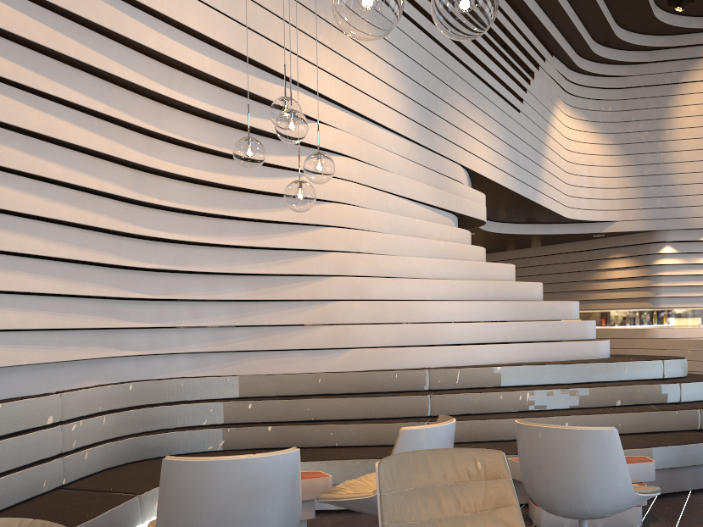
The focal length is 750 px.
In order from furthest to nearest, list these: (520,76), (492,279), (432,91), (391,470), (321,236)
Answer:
1. (520,76)
2. (432,91)
3. (492,279)
4. (321,236)
5. (391,470)

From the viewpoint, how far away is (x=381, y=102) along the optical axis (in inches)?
248

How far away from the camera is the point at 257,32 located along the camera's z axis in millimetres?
4807

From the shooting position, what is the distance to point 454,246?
675cm

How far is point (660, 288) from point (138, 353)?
1032cm

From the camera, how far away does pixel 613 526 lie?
4.34 m

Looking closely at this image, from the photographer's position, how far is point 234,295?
5218 mm

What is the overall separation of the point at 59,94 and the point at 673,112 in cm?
1097

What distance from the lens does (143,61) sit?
4.08m

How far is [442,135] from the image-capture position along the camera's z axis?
7393 mm

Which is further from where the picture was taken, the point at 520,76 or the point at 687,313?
the point at 687,313

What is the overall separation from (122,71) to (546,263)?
38.6 ft

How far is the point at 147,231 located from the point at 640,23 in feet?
32.1

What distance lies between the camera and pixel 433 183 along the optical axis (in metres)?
7.17

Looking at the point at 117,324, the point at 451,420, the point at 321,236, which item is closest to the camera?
the point at 451,420

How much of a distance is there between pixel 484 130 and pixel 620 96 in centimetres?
510

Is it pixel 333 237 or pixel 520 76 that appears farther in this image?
pixel 520 76

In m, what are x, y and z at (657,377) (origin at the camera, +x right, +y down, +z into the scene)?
(2.62, 0.97, 6.28)

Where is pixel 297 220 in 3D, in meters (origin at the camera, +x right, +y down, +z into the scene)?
(-0.38, -0.30, 5.36)

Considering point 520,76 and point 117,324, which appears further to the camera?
point 520,76

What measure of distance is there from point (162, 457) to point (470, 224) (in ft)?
15.1

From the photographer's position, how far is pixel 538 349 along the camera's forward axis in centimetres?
623

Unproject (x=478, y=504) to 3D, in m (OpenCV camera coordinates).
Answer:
(0.49, 0.93, 2.80)
